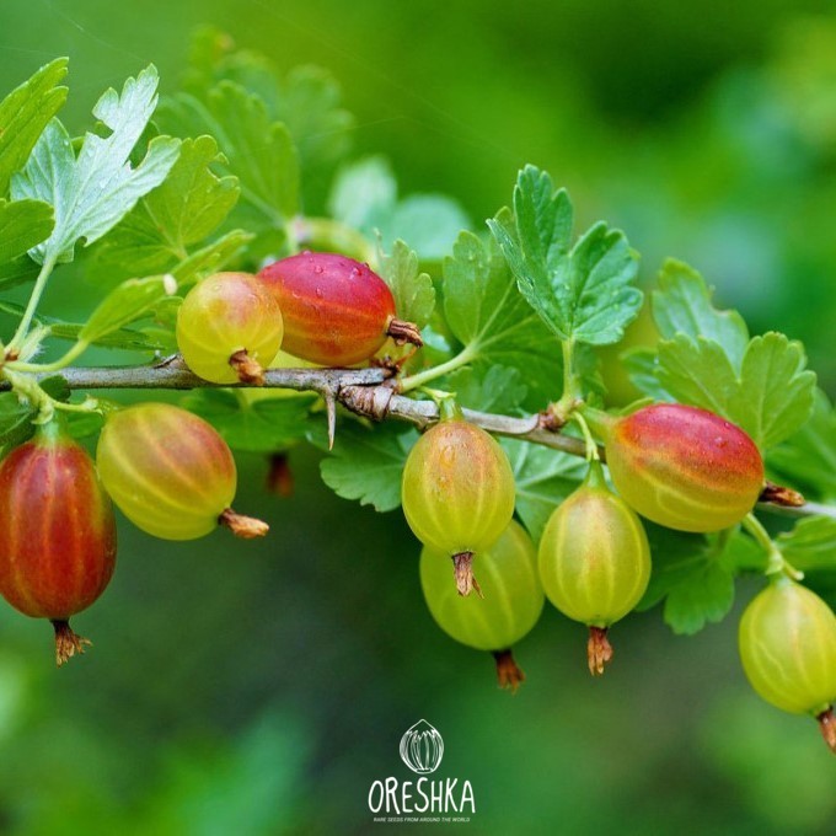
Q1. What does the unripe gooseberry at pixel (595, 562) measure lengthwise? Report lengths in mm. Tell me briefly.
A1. My estimate is 30 mm.

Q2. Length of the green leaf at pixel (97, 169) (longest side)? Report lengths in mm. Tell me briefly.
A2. It measures roughly 31 mm.

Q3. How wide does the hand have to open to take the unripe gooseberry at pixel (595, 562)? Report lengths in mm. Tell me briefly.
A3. Maybe 16 mm.

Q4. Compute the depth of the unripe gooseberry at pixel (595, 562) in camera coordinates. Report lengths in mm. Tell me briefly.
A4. About 224 mm.

